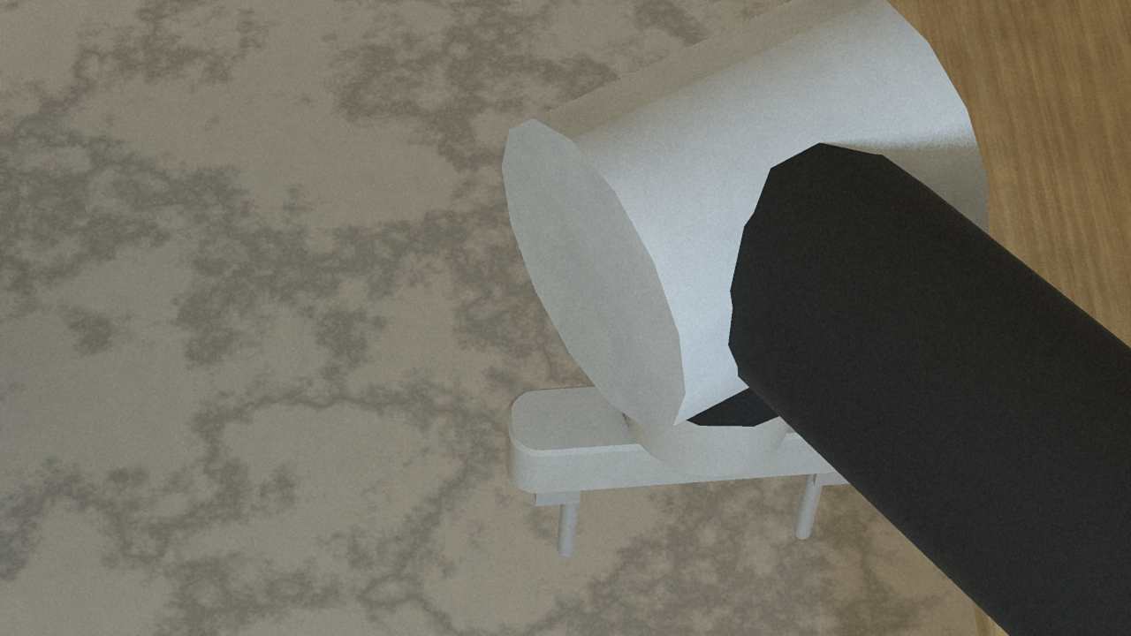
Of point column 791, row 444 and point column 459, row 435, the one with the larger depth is point column 459, row 435.
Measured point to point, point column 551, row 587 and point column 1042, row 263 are 71cm apart.
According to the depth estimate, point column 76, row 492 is 198cm from the camera.
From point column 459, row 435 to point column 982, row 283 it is 133cm.
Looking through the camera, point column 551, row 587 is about 193cm away.
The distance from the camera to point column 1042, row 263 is 132cm.
